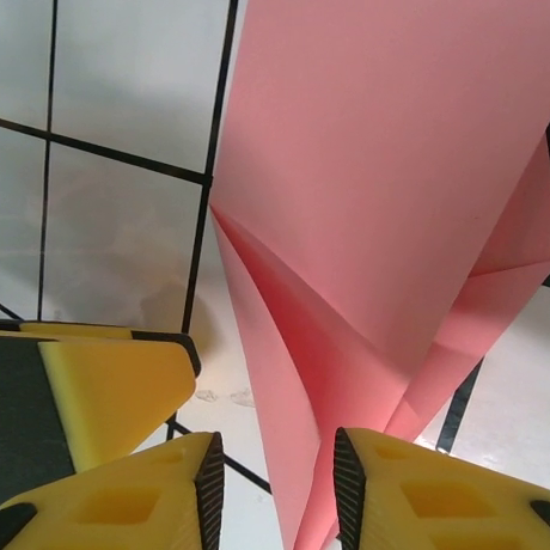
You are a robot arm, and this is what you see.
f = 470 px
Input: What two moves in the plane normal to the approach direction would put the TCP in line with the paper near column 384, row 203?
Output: right by 3.0 centimetres and up by 3.3 centimetres
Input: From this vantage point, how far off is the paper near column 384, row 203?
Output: approx. 13.1 centimetres
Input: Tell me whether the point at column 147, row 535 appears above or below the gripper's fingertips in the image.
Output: below
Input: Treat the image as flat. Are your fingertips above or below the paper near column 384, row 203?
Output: below
